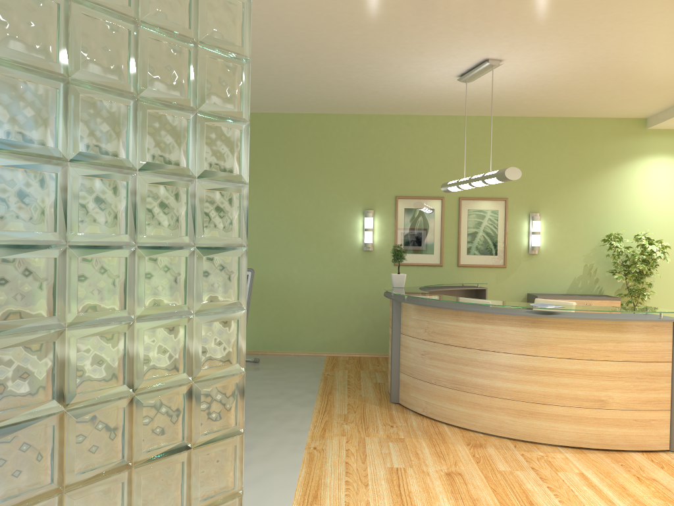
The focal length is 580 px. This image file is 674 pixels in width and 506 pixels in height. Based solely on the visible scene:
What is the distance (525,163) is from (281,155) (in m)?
3.51

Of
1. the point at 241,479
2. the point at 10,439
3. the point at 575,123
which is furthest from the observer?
the point at 575,123

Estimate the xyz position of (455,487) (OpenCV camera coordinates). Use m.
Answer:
(0.79, 1.57, 3.93)

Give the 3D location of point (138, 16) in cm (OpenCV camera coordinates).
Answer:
(-53, -63, 156)

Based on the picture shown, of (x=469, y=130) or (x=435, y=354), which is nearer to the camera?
(x=435, y=354)

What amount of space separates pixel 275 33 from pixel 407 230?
390 centimetres

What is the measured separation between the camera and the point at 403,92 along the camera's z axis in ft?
23.6

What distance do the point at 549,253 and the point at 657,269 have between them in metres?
1.55

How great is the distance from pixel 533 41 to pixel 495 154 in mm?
3121

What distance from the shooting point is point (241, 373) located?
187 cm

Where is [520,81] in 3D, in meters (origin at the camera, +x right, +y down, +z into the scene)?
(2.08, -1.94, 6.60)

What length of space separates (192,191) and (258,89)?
5.80 metres

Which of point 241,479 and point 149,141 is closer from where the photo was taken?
point 149,141

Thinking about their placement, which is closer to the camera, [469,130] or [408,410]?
[408,410]

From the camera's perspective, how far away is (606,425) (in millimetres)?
4676

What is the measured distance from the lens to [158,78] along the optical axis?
161 centimetres

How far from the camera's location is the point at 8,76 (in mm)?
1284

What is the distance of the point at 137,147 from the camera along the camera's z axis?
1.57m

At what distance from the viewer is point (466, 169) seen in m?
8.38

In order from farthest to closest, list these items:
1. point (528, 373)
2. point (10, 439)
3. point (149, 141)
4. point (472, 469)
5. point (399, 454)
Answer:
point (528, 373), point (399, 454), point (472, 469), point (149, 141), point (10, 439)

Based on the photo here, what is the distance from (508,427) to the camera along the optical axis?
492cm

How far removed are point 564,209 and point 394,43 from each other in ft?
13.8

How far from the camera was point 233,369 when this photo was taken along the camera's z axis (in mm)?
1843
